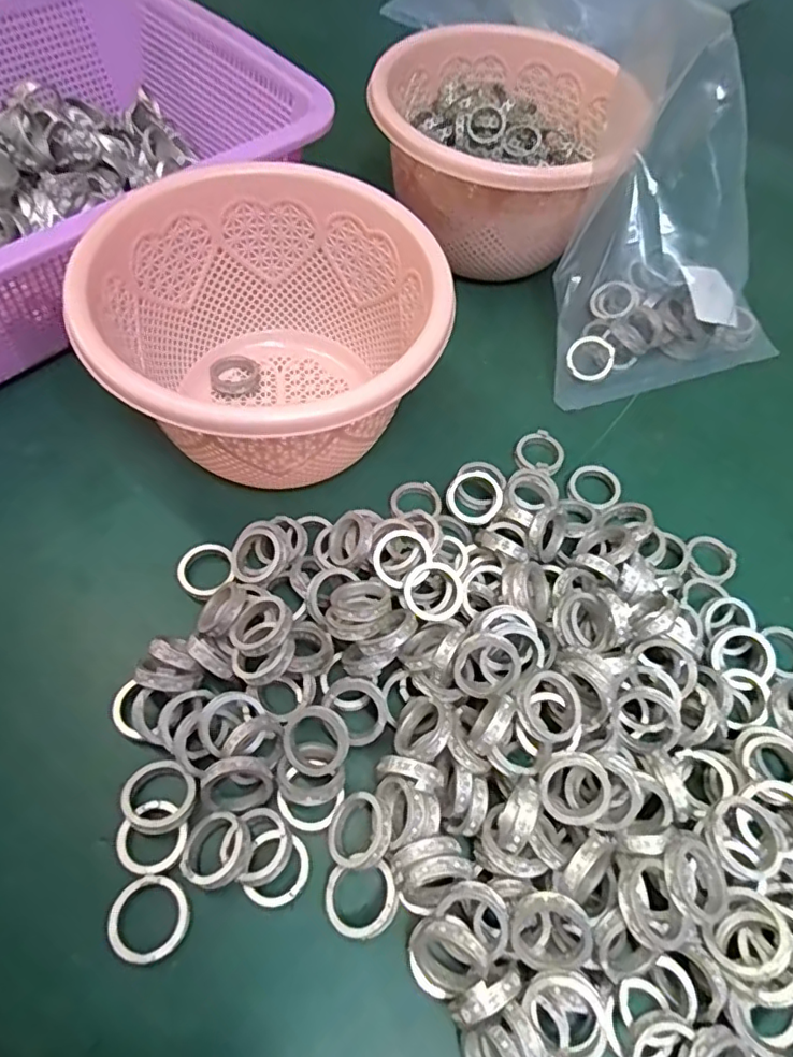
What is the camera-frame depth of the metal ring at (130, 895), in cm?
21.2
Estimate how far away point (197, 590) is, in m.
0.273
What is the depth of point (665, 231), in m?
0.279
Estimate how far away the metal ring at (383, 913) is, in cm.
21.7
